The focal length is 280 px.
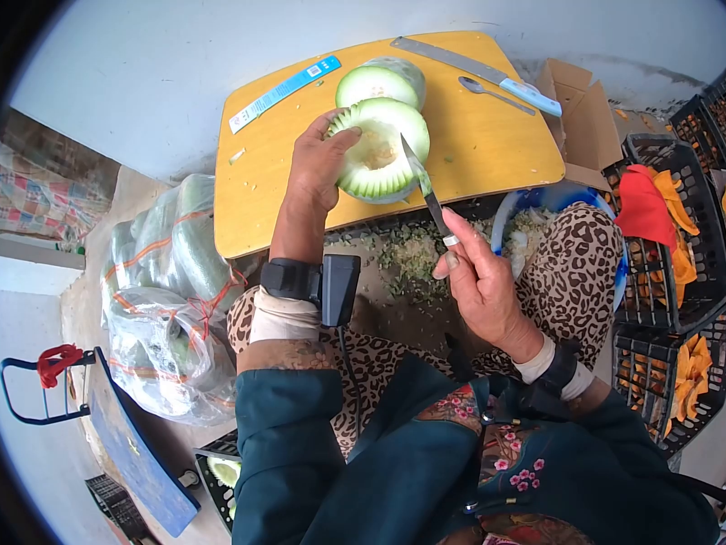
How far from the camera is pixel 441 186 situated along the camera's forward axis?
1.229 ft

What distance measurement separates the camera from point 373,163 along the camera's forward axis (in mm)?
347

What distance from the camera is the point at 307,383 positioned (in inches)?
9.49

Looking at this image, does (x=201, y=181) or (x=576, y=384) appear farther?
(x=201, y=181)

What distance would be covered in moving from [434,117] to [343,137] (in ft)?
0.687

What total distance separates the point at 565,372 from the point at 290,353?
284mm

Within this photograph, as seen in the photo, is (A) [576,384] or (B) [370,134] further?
(B) [370,134]

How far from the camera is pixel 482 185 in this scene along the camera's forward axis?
0.362m

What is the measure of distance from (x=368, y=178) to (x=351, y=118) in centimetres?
8.4

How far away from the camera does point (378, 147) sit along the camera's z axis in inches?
13.60

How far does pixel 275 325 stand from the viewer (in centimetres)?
24.5

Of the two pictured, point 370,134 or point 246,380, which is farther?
point 370,134

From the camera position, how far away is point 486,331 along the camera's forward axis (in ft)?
0.803

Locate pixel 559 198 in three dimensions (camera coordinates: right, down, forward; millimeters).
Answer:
(480, -190, 549)

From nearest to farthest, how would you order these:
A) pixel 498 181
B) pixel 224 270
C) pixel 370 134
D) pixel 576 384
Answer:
1. pixel 576 384
2. pixel 370 134
3. pixel 498 181
4. pixel 224 270

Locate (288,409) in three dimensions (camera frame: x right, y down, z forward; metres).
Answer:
(-0.070, 0.121, 0.223)

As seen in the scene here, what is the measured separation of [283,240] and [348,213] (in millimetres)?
153

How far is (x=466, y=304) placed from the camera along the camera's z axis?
247mm

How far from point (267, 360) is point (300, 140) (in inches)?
9.07

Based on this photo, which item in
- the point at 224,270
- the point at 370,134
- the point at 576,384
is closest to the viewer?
the point at 576,384

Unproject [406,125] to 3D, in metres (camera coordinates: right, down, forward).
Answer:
(0.044, -0.163, 0.276)

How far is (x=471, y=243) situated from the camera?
23.9cm

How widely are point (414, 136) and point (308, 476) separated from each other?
1.105 ft
